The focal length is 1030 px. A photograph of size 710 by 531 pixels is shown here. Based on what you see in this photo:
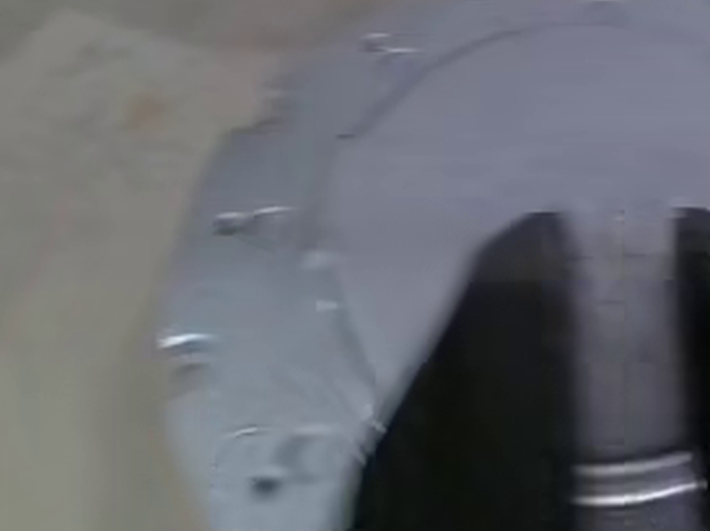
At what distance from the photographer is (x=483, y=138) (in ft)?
0.364

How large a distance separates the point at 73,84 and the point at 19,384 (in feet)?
0.185

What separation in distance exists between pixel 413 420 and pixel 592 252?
0.117ft

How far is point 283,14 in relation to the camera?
0.607ft

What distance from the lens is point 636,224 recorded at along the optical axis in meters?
0.101

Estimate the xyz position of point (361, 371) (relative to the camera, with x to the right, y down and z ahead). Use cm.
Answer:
(0.1, 1.0, 10.2)

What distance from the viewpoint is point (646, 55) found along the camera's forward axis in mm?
113

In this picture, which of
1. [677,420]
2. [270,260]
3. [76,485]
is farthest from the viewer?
[76,485]

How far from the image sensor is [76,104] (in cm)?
18.6

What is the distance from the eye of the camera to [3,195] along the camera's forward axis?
0.179m

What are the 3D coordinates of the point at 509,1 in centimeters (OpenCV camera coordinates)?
(1.9, -3.2, 12.2)

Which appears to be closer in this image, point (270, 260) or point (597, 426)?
point (597, 426)

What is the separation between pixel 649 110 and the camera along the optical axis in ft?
0.356

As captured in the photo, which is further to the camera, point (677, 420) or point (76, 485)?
point (76, 485)

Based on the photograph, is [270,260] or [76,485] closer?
[270,260]

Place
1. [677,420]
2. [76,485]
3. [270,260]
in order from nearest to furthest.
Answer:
[677,420], [270,260], [76,485]

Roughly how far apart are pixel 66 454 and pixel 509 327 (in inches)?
3.71

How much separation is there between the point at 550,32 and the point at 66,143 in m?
0.096

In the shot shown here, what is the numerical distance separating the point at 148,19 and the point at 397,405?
0.441ft

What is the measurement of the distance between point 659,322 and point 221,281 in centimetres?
4.6

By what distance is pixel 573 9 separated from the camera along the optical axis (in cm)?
11.9

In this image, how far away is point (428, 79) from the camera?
0.118 metres

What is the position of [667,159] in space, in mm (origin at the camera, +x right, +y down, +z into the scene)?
(33, -11, 104)
